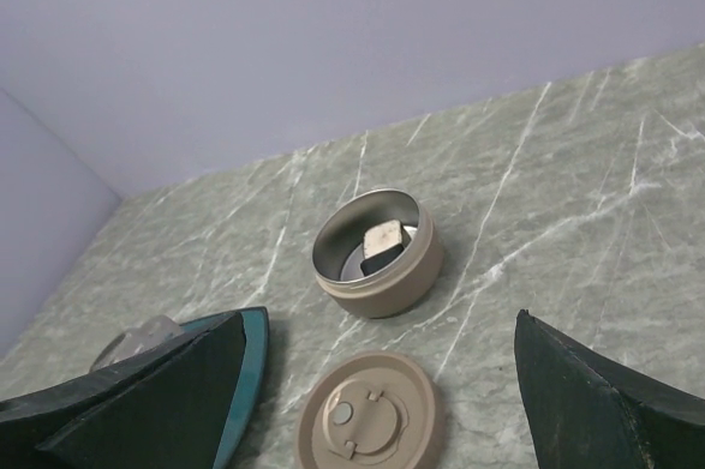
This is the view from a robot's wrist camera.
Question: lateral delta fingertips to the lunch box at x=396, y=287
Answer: 0.7 cm right

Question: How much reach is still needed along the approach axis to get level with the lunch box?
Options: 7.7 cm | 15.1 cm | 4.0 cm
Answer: 15.1 cm

